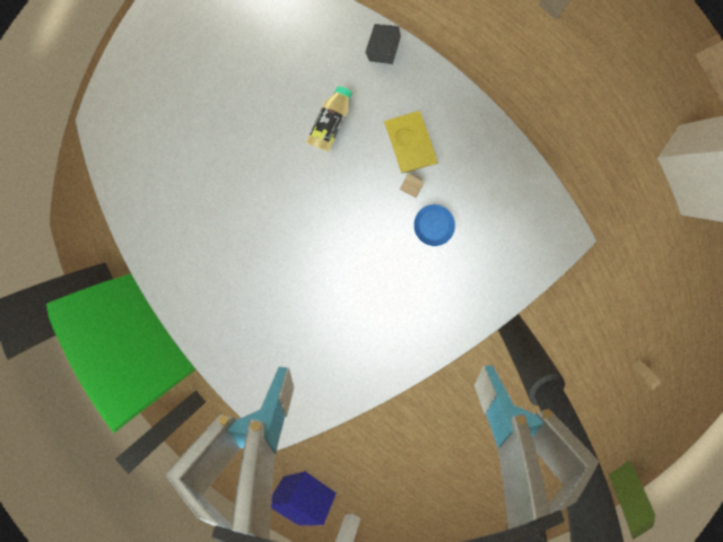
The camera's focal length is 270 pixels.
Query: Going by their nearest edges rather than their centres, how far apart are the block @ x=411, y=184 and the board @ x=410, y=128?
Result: 0.6 cm
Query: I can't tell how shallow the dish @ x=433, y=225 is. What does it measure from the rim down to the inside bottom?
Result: 1.2 cm
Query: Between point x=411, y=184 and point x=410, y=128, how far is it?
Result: 9.9 cm
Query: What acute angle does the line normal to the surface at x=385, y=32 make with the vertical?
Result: 0°
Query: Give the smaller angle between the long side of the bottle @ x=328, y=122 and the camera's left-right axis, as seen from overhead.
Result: 65°
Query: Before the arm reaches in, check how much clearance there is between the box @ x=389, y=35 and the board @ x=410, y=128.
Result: 11.0 cm
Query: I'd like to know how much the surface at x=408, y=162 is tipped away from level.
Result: 0°
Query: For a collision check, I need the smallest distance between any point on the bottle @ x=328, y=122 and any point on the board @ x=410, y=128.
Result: 6.4 cm
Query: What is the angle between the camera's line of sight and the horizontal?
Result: 70°
